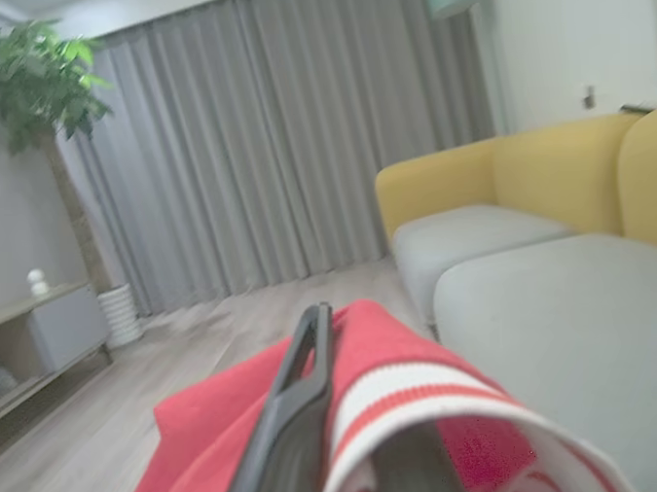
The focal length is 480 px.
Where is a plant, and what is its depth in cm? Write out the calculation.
Position in the image: (27, 86)
Opposite edges: (8, 27), (40, 142)
Size in pixels = √((40 - 8)² + (142 - 27)²) = 119 px
Physical size ≈ 62.4 cm
Depth = focal length · physical size / size in pixels = 480 · 62.4 / 119 = 251.7 cm
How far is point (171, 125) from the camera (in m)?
3.422
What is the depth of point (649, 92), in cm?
162.4
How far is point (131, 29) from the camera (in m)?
3.279
